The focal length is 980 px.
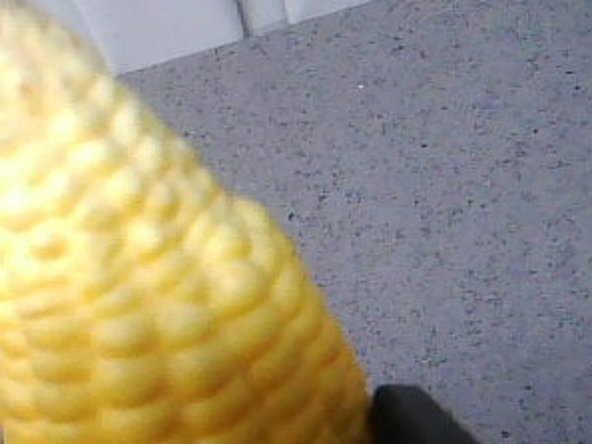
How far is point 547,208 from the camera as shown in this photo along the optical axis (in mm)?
511

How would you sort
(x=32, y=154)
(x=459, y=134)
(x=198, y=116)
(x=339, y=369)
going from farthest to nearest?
(x=198, y=116), (x=459, y=134), (x=339, y=369), (x=32, y=154)

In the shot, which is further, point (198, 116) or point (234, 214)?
point (198, 116)

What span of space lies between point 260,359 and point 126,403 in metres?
0.014

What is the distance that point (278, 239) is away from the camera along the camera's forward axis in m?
0.103

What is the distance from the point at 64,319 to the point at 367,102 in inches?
19.13

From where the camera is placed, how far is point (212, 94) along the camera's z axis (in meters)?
0.590

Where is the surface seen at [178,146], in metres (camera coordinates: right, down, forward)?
(-0.012, -0.008, 0.097)

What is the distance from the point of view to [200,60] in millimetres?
606

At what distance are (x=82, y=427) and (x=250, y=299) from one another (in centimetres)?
2.0

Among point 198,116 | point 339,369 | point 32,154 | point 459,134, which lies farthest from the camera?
point 198,116

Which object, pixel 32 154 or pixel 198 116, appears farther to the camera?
pixel 198 116

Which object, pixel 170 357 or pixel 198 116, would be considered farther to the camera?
pixel 198 116

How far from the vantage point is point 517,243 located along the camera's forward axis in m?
0.504

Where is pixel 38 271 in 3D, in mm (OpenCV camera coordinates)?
(-24, 5, 89)

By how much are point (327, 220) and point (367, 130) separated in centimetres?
6.0

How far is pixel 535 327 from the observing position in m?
0.480

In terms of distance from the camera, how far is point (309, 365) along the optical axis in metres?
0.101

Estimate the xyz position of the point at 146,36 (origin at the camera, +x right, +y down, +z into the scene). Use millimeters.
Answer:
(-91, -113, 590)

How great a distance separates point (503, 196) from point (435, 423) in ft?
1.382

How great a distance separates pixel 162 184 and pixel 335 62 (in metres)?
0.502

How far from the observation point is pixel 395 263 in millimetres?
511

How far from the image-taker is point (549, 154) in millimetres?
527
